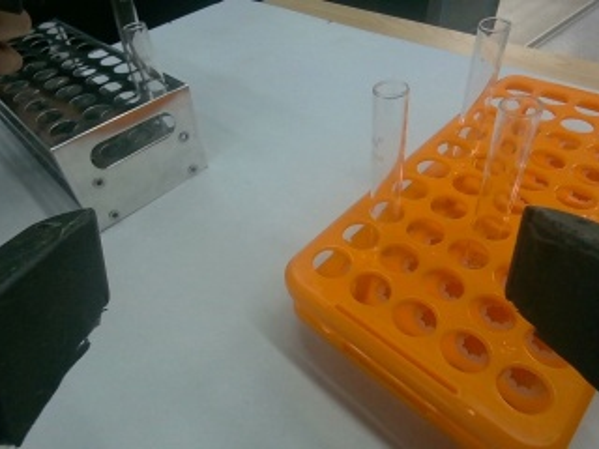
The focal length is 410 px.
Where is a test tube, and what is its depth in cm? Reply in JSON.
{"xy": [392, 88], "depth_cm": 16.9}
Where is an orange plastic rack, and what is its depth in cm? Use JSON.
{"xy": [397, 277], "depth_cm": 18.3}
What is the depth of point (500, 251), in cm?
18.7
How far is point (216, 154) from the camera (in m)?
0.35
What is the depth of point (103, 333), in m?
0.23
